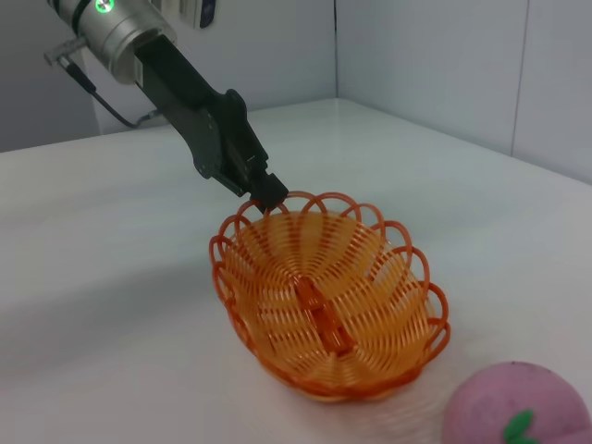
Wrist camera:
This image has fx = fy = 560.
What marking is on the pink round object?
A green patch
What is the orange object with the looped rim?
It is a woven basket.
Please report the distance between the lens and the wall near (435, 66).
roughly 74.2 centimetres
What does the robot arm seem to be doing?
Gripping and tilting a basket
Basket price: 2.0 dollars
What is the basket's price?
The basket's price is 2.0 dollars.
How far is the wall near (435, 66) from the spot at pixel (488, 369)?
roughly 56.6 centimetres
